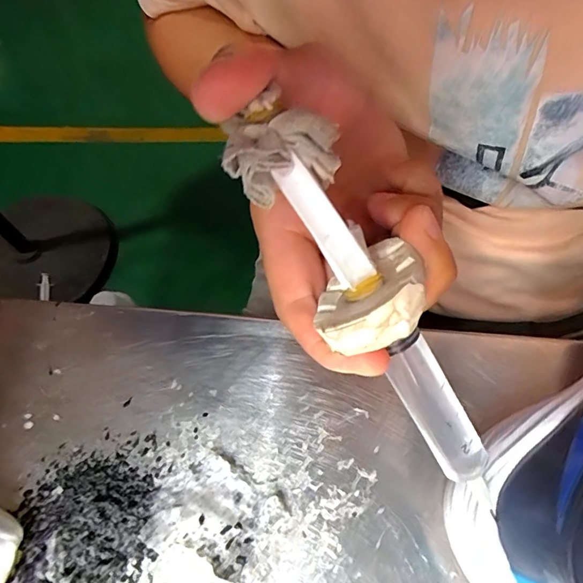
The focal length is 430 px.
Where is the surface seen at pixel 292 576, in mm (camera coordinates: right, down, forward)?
(0, 128, 192)

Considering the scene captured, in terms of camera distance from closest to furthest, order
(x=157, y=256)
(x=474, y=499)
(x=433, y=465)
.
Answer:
(x=474, y=499), (x=433, y=465), (x=157, y=256)

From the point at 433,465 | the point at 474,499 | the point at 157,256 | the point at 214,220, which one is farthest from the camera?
the point at 214,220

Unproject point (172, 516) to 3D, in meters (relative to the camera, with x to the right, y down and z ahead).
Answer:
(-0.054, 0.103, 0.196)

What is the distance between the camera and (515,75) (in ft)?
0.604

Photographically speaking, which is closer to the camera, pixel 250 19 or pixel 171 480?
pixel 171 480

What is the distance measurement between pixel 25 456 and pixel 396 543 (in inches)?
7.50

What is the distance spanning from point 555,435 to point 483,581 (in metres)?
0.063

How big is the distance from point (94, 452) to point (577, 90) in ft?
0.929

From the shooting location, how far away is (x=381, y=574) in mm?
190

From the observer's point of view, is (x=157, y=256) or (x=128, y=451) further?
(x=157, y=256)

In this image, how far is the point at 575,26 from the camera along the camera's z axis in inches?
6.43

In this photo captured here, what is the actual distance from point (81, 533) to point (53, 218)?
1.212m

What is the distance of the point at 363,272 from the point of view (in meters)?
0.132

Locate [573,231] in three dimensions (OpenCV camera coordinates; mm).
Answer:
(210, -45, 320)

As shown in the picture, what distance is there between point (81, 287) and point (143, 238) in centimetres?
20.5

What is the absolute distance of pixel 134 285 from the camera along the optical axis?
1.156m

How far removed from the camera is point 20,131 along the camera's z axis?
1.470m

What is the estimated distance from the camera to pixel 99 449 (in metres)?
0.223

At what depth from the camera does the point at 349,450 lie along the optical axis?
0.215 meters

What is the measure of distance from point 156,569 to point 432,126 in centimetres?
25.8

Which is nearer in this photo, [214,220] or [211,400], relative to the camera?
[211,400]

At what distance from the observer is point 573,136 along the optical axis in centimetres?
20.4
